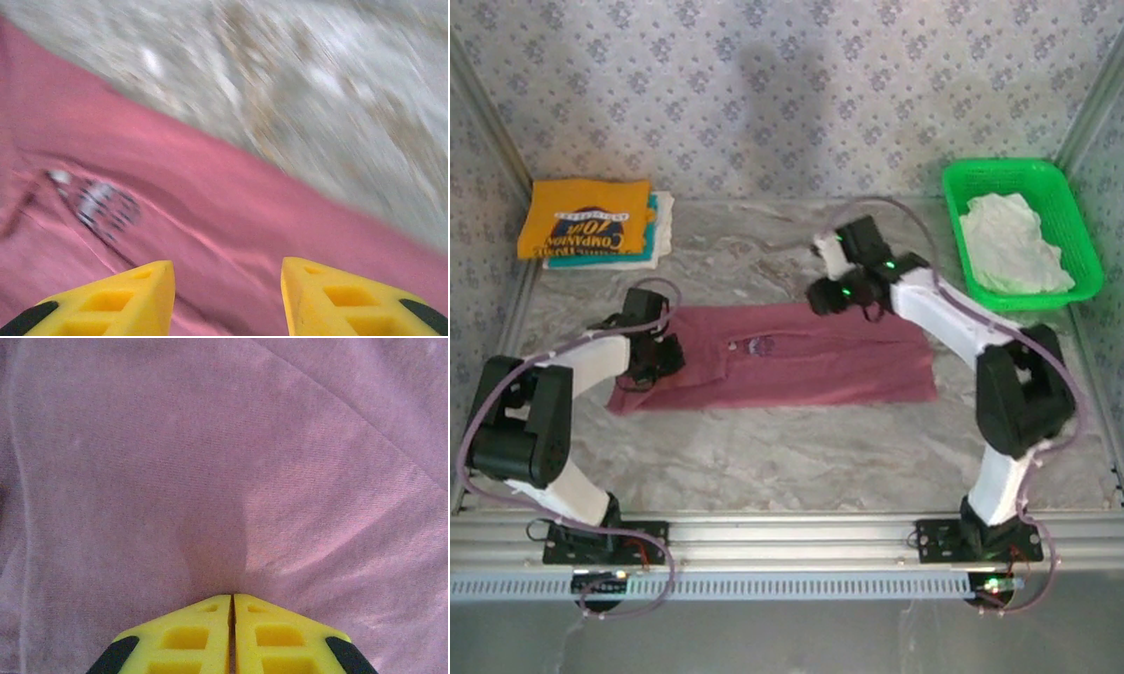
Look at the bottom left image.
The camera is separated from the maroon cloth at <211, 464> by 0.087 m.
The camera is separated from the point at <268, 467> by 0.091 m.
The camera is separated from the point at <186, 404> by 0.083 m.
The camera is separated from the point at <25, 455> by 0.077 m.
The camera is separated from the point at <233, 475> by 0.089 m.
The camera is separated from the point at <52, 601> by 0.083 m.
